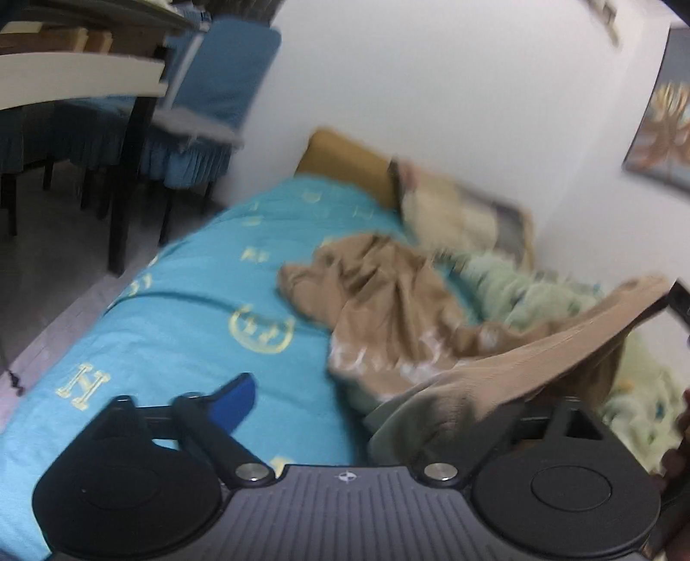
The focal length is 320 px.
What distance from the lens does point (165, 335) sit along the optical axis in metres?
0.290

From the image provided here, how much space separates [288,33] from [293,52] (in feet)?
0.357

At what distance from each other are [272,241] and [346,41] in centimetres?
108.9

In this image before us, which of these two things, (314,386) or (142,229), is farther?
(142,229)

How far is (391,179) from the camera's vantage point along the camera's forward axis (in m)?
1.158

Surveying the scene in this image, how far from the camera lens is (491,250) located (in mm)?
1133

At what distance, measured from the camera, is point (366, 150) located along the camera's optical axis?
1190mm

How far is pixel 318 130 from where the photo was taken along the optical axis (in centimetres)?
117.5

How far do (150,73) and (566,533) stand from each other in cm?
85.0

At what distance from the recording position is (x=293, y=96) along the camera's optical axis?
1.152 metres

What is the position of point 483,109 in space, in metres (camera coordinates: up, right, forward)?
(0.823, 0.589, 1.116)

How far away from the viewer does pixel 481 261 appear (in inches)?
35.01

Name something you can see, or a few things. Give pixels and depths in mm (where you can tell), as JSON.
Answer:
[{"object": "tan cloth", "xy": [517, 371]}, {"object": "tan garment", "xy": [379, 302]}, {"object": "teal bed cover", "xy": [181, 302], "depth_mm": 342}, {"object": "mustard cushion", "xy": [340, 159], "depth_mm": 1145}, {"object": "blue-covered chair", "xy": [207, 108], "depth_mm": 1112}, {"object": "dark-legged table", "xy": [125, 185], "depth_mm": 680}]

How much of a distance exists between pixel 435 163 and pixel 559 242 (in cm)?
66.4

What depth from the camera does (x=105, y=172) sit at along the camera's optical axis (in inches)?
35.97

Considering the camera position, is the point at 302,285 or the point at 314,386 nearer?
the point at 314,386

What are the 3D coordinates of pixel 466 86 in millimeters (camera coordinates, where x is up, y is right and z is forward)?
(907, 507, 1076)

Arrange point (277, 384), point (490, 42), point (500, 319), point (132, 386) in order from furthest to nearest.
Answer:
point (490, 42) → point (500, 319) → point (277, 384) → point (132, 386)
